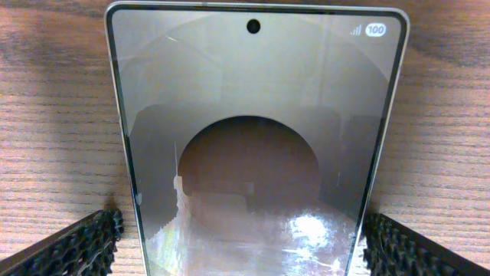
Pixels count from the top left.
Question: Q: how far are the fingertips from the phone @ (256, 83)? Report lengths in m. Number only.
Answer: 0.054

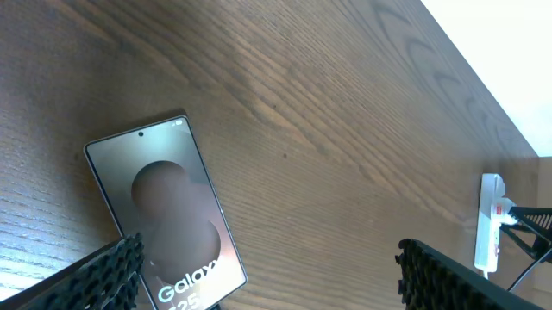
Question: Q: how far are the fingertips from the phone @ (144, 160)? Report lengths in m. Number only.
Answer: 0.157

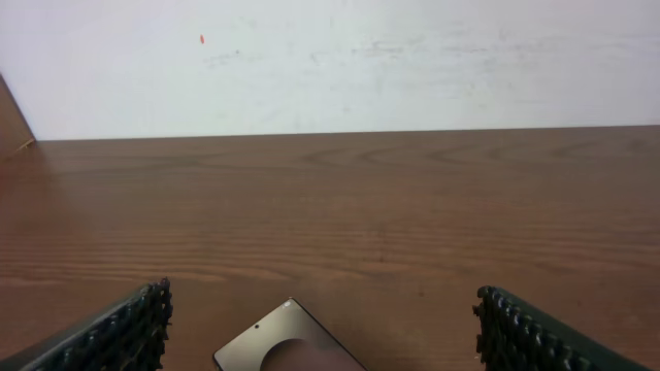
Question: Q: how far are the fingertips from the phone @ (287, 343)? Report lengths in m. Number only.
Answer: 0.179

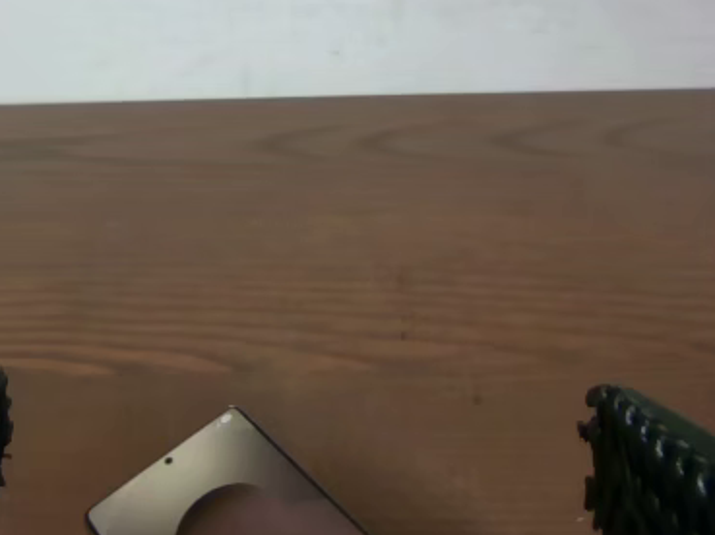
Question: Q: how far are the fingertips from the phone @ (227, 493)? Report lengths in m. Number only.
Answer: 0.179

